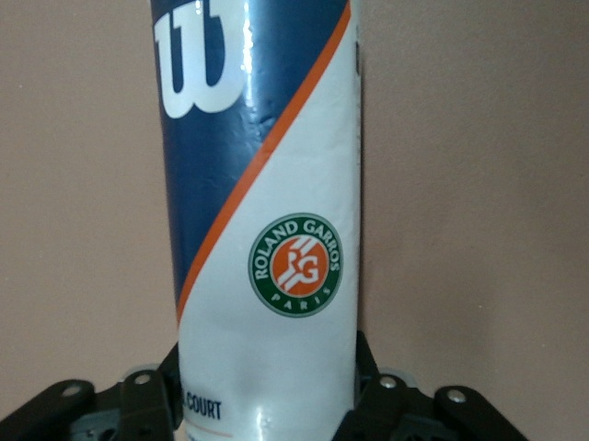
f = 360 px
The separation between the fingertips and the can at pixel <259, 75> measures 12 centimeters.
